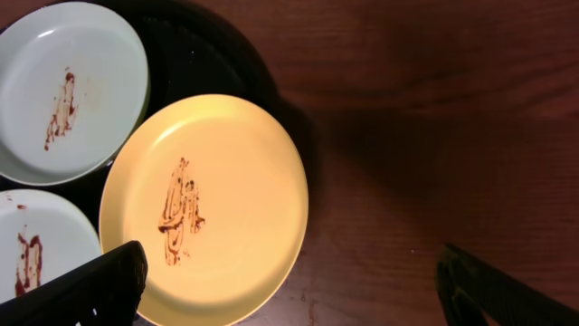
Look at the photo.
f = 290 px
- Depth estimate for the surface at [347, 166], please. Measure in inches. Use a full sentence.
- The camera is separated from the surface at [347, 166] by 10.2 in.
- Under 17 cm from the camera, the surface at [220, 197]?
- No
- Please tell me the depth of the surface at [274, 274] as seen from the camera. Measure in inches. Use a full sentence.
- In this image, the depth of the surface at [274, 274] is roughly 8.7 in.
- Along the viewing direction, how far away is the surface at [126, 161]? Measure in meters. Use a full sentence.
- Along the camera's viewing axis, the surface at [126, 161] is 0.260 m out.
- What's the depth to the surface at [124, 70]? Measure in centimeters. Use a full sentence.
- From the viewpoint of this photo, the surface at [124, 70] is 30.0 cm away.
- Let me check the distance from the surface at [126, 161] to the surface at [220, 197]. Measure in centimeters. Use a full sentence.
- The segment joining the surface at [126, 161] and the surface at [220, 197] has a length of 9.2 cm.
